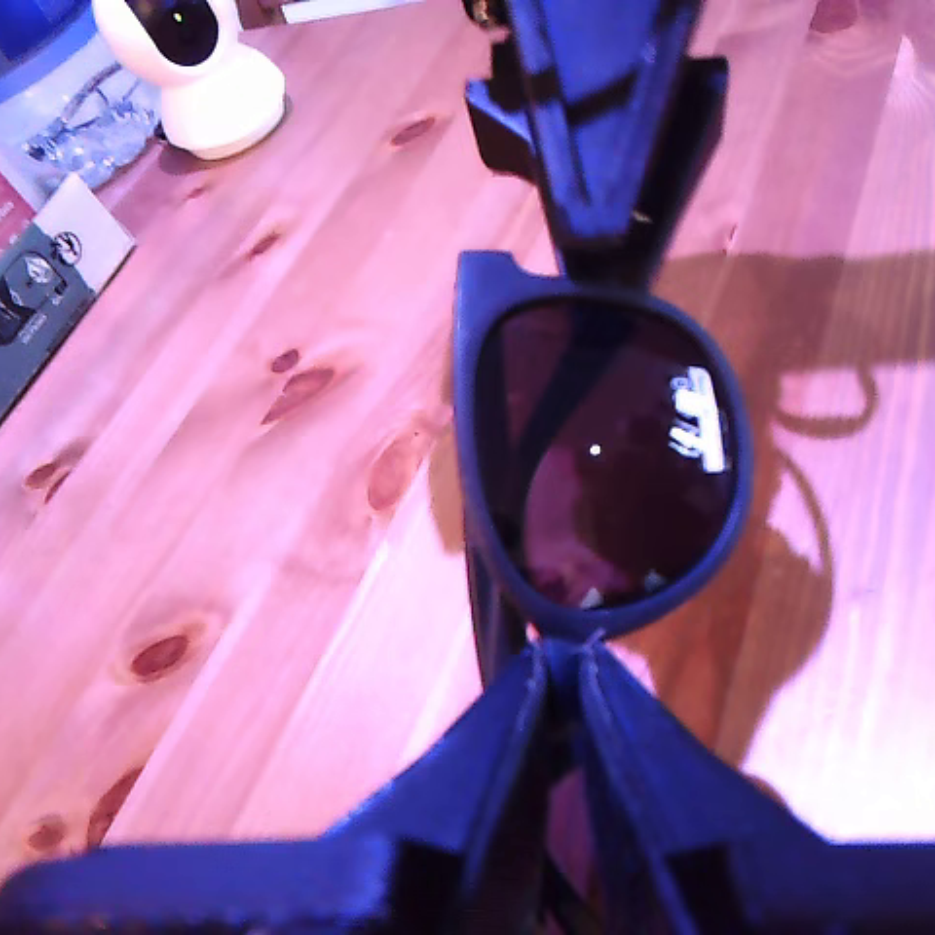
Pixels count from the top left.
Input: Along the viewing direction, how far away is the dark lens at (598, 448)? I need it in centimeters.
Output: 13.8 centimeters.
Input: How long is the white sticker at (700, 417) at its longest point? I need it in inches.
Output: 0.6 inches.
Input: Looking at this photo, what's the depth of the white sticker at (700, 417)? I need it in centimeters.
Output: 14.2 centimeters.
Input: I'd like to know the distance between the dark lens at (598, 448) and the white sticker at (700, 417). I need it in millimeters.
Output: 18 millimeters.
